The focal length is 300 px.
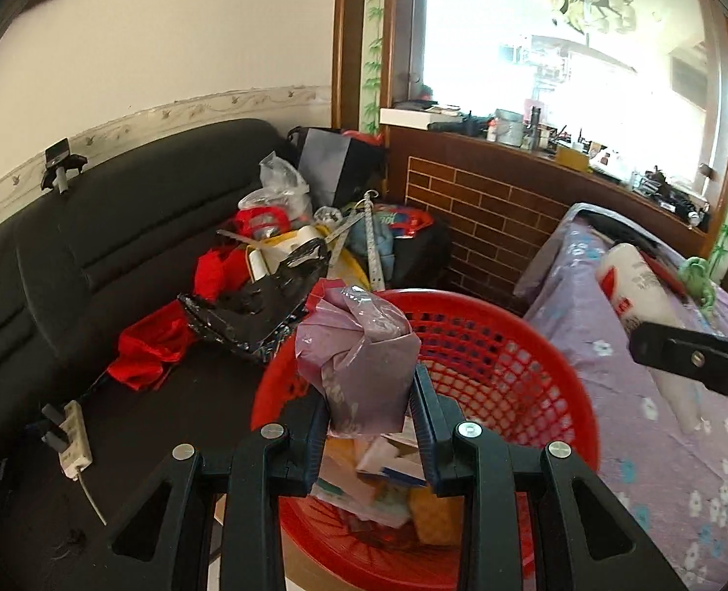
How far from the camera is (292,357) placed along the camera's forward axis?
17.1 cm

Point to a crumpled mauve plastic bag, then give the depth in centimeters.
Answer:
[356,356], 9.0 centimeters

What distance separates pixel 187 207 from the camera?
0.760m

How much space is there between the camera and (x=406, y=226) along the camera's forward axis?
904 mm

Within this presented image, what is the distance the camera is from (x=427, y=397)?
3.69 inches

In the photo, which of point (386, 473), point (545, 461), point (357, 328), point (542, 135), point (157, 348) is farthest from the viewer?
point (542, 135)

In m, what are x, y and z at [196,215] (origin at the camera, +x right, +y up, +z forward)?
(-0.501, 0.237, 0.777)

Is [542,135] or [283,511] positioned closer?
[283,511]

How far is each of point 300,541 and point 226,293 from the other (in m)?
0.704

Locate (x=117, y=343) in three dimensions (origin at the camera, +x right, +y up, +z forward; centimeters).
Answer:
(-65.1, -12.6, 58.9)

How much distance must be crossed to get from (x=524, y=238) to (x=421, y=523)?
0.880 meters

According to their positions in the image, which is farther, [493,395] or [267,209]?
[267,209]

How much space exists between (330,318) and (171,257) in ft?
2.720

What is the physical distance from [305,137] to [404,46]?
0.548 metres

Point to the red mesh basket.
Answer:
[520,361]

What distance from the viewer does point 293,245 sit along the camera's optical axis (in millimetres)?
758

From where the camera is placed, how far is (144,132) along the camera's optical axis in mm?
710

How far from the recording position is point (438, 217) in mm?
1032

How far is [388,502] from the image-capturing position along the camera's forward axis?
0.573 ft
